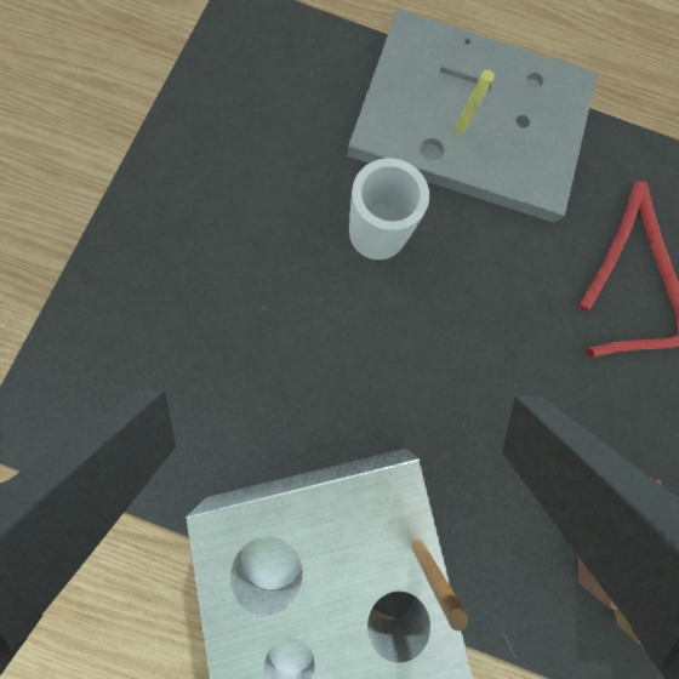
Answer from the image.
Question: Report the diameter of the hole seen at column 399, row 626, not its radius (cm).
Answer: 2.9

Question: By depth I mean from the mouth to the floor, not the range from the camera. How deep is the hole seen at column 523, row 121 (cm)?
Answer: 0.5

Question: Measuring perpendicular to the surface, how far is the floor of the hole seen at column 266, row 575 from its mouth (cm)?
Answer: 1.7

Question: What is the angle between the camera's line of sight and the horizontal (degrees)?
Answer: 82

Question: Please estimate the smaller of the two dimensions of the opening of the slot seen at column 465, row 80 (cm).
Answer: 0.9

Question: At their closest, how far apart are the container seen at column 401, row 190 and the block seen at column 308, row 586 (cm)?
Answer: 11.2

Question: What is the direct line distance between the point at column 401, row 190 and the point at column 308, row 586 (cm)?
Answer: 20.4

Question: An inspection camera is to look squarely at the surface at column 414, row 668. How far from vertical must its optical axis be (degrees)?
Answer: 0

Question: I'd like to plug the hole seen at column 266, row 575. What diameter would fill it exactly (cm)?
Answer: 3.3

